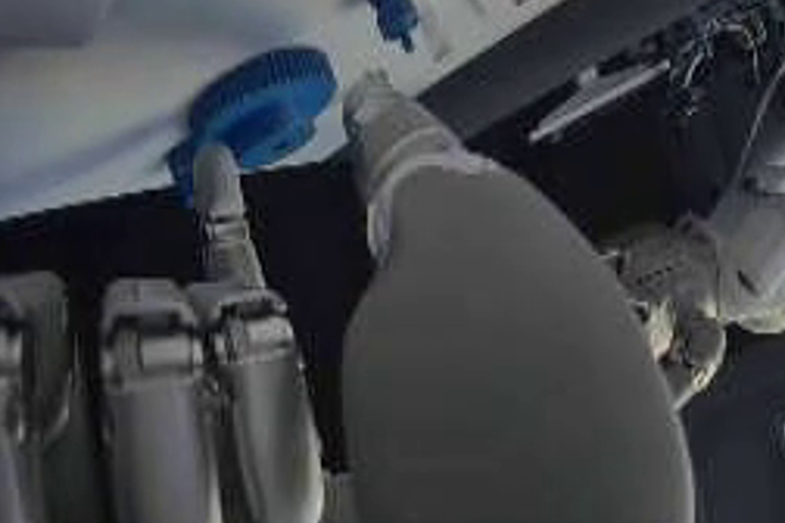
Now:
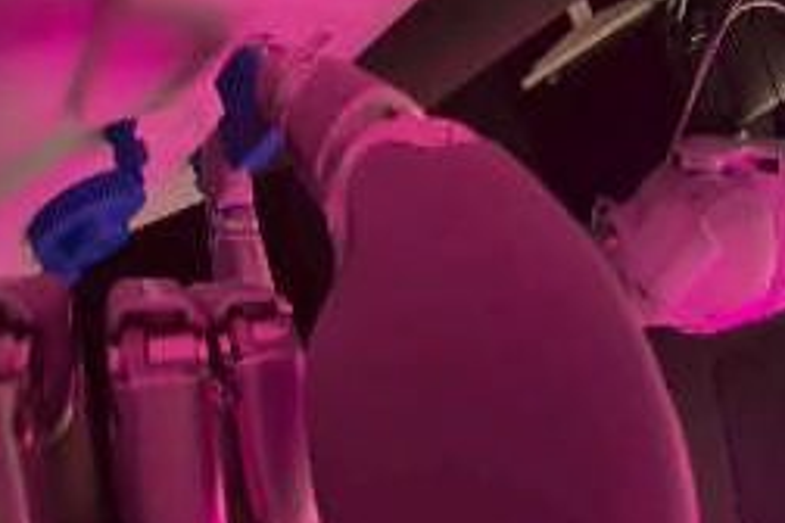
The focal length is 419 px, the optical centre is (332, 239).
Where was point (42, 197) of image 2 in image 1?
[252, 46]
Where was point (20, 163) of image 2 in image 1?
out of view
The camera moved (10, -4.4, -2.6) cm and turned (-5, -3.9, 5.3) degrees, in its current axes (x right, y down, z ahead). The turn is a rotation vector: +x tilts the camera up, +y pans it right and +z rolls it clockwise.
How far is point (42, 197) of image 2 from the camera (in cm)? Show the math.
In image 1: (252, 46)
Lens distortion: too large to triangulate
Depth by eye ~ 15.1 cm
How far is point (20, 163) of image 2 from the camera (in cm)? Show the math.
In image 1: out of view, so can't triangulate
Depth by eye ~ 11.9 cm
